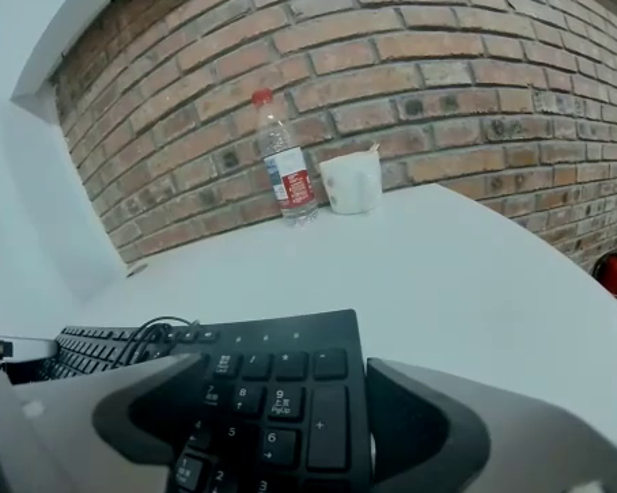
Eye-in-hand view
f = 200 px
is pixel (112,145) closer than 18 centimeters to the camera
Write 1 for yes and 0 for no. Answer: 0
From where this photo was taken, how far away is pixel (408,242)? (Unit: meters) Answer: approximately 0.224 meters
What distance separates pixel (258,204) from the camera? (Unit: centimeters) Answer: approximately 42.4 centimeters
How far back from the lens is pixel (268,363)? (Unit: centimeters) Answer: approximately 9.4 centimeters
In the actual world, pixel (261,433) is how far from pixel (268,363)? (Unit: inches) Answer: approximately 1.3 inches
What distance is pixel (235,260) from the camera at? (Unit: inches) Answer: approximately 12.1 inches
